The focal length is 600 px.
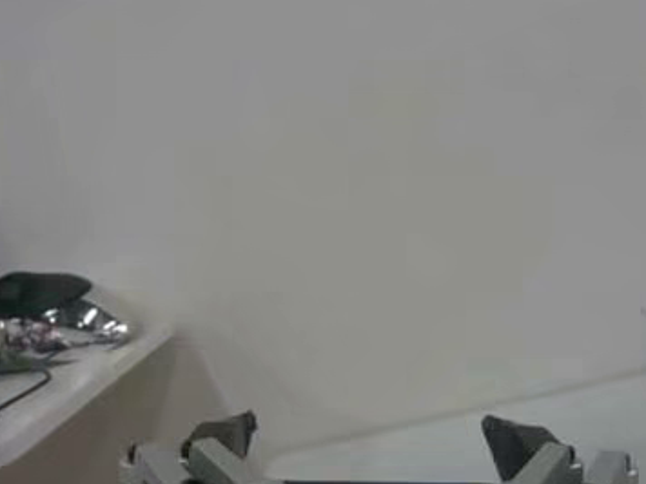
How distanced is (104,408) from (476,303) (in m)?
0.514

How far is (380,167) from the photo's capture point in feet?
2.295

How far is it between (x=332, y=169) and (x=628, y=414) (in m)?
0.418

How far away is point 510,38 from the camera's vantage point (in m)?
0.660

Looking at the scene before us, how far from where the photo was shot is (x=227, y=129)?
2.380ft

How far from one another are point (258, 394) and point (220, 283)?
5.94 inches

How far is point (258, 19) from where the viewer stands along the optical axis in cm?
70.3

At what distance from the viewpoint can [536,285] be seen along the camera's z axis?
0.686m

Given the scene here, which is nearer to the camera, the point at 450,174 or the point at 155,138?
the point at 450,174

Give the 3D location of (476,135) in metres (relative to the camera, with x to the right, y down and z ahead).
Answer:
(0.173, -0.120, 0.678)

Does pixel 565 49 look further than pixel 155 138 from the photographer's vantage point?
No

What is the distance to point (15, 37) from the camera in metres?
0.758

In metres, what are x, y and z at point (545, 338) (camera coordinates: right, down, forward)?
(0.263, 0.113, 0.691)

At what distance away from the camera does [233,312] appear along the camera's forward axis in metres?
0.756

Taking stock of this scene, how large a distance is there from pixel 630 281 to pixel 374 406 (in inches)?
13.28

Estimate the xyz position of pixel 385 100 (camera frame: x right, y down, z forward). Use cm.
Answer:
(7.2, -15.9, 69.0)

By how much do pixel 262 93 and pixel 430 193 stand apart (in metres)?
0.227

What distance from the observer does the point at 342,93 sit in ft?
2.287

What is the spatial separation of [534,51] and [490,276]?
25.2cm

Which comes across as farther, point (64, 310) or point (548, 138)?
point (64, 310)

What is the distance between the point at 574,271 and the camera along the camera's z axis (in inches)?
26.65
